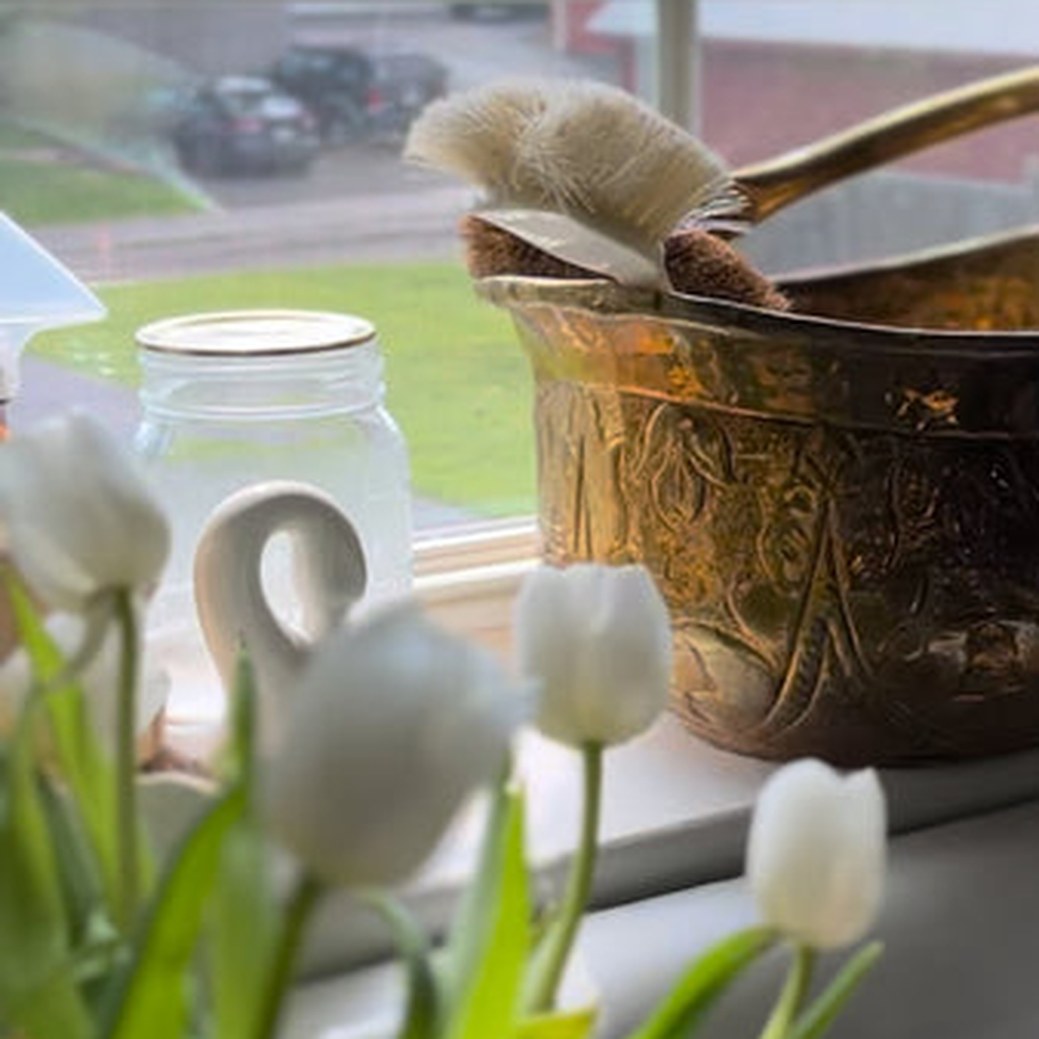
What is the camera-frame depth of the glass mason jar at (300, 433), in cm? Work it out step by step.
Edges: (189, 313), (189, 653)
True size across the view ≈ 10.1 cm
Apparent size = 653 - 313 = 340 px
Focal length ≈ 2480 px
Depth = focal length · true size / apparent size = 2480 · 10.1 / 340 = 73.7 cm
